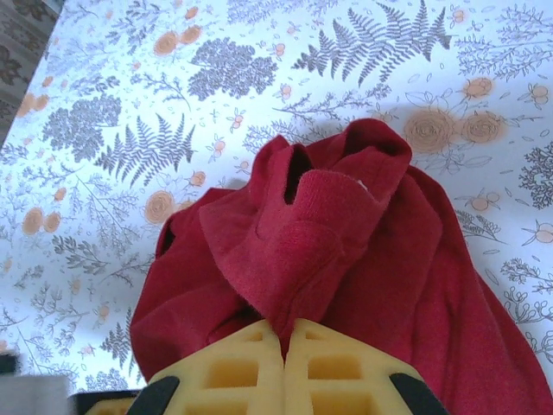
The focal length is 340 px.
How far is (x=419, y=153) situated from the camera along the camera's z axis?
29.5 centimetres

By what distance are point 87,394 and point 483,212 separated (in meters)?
0.29

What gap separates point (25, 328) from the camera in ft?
1.34

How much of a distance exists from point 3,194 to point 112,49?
0.895 ft

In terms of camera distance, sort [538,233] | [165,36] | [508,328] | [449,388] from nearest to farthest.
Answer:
1. [449,388]
2. [508,328]
3. [538,233]
4. [165,36]

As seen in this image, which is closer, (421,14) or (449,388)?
(449,388)

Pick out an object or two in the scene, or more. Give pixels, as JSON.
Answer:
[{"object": "red t-shirt", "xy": [363, 251]}]

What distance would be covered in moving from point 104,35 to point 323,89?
38.9cm

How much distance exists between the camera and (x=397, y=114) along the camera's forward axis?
1.025 feet

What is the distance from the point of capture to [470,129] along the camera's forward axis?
0.29 m

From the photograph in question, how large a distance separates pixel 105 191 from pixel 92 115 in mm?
132

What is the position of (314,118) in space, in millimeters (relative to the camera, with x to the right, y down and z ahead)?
(37, -91, 343)

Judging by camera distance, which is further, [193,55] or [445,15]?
[193,55]

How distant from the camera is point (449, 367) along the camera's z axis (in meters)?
0.20

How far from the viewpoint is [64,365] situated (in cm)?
37.1

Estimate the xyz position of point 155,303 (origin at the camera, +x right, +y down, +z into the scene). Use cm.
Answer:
(-7.4, 5.8, 20.2)

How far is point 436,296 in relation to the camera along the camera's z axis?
0.22m

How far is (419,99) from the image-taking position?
1.013 feet
